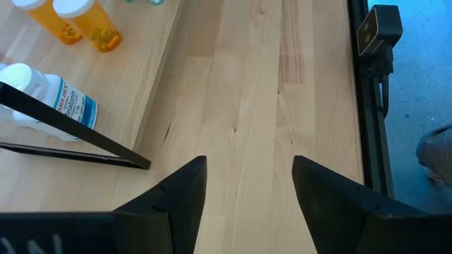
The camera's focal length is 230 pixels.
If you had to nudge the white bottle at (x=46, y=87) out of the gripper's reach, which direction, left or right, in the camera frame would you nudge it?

left

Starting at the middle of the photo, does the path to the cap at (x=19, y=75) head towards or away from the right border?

away from

